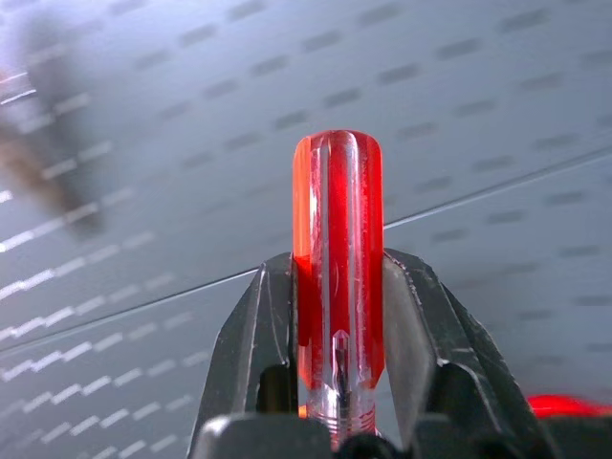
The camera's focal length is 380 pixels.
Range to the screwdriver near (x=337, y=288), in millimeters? It's about 94 mm away.
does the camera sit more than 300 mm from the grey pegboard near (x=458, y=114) no
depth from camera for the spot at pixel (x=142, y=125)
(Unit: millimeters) Estimated at 179 mm.
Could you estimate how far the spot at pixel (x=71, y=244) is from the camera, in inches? Estimated at 8.0 in.
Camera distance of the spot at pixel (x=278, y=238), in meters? It's about 0.181 m away.
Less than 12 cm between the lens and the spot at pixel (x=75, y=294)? no
